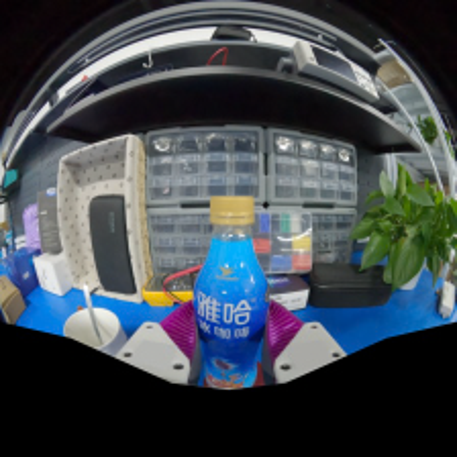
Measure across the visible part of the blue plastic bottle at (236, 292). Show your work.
Real size ≈ 4.4 cm
Opposite edges: (194, 292), (266, 292)
Apparent size = 266 - 194 = 72 px
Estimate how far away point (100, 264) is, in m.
0.313
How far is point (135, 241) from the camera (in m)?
0.313
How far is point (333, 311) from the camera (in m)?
0.283
